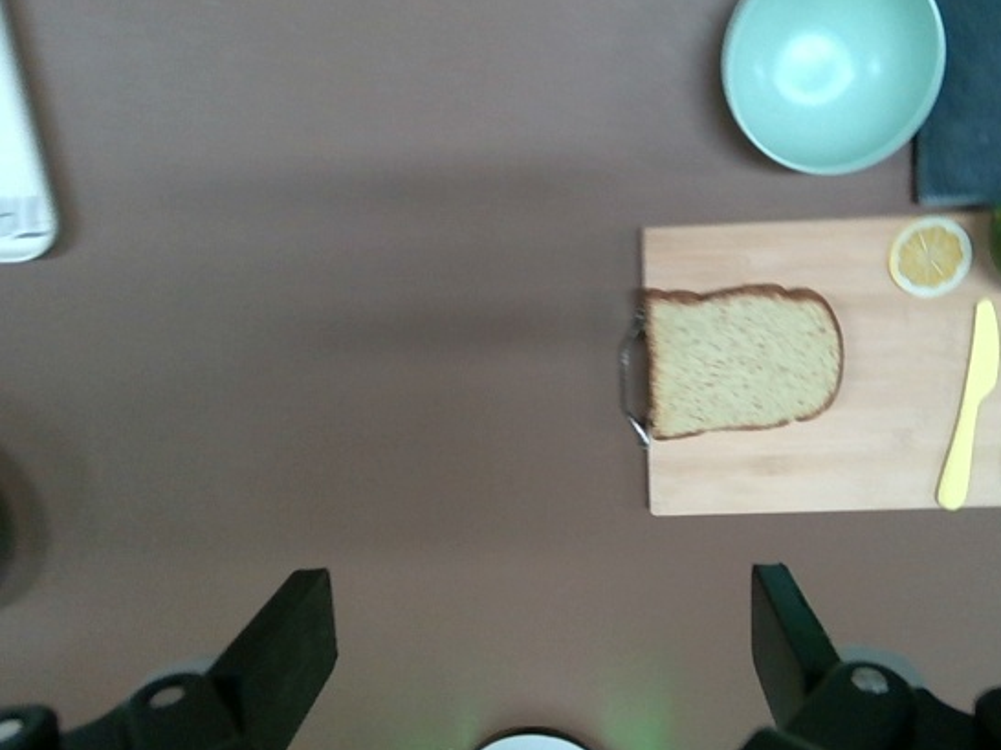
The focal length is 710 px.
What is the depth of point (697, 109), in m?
0.492
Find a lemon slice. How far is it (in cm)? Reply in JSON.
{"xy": [930, 255], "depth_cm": 50.7}
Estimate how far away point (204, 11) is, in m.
0.480
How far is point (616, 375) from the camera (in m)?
0.551
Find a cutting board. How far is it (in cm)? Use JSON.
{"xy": [869, 453], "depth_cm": 55.7}
